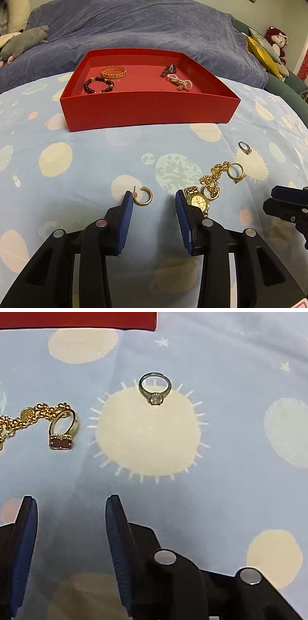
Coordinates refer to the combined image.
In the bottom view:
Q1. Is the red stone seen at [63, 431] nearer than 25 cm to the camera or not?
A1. Yes

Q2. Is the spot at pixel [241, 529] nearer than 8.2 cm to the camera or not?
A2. No

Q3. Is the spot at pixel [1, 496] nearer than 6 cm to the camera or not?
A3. No

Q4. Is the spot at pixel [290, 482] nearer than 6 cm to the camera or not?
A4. No

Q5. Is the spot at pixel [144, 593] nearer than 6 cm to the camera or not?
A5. No

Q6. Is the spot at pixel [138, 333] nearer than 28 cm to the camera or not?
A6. Yes

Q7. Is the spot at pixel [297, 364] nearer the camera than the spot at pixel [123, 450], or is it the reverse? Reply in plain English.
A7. In the depth comparison of the spot at pixel [297, 364] and the spot at pixel [123, 450], the closer one is the spot at pixel [123, 450].

